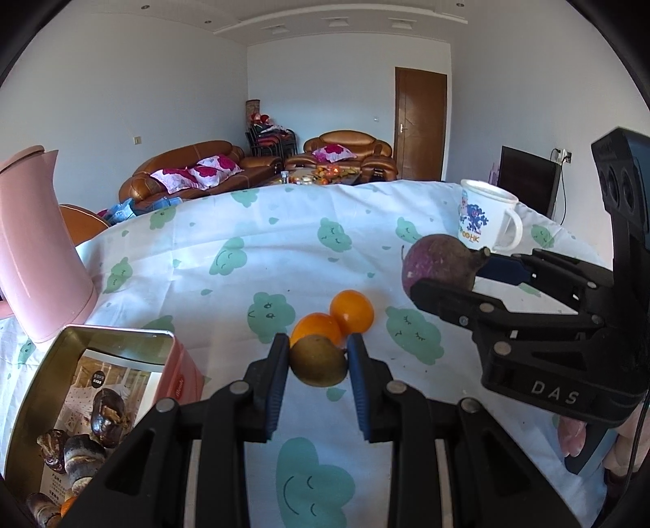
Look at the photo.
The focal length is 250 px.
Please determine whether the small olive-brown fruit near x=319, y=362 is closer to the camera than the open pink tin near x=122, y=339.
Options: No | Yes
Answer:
Yes
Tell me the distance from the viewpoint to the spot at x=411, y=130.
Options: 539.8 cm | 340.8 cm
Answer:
340.8 cm
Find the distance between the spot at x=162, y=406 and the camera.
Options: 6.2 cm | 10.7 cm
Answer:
6.2 cm
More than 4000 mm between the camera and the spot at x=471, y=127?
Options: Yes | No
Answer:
No
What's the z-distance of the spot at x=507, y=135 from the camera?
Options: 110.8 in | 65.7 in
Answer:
65.7 in
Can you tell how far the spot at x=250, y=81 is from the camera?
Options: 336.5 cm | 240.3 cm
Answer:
336.5 cm
